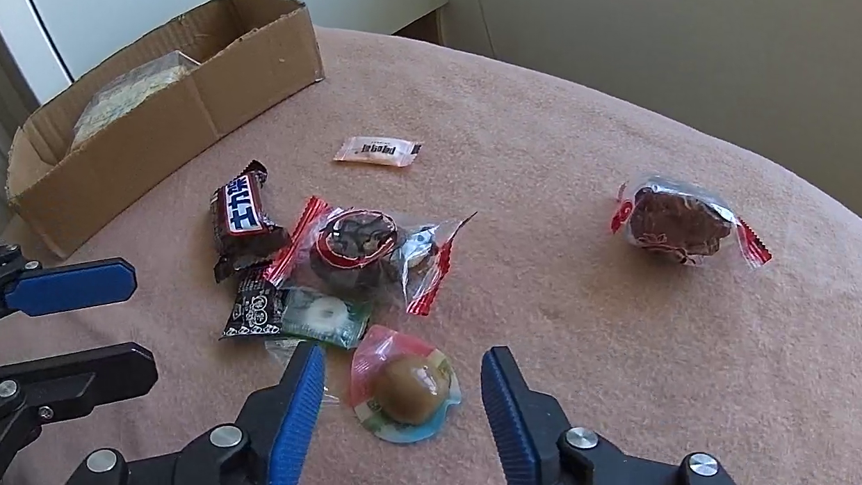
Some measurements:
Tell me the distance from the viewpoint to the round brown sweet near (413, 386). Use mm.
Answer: 147mm
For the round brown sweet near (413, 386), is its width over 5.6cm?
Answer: No
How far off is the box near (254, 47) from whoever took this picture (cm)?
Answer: 26cm
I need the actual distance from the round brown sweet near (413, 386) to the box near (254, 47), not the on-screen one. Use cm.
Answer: 24cm
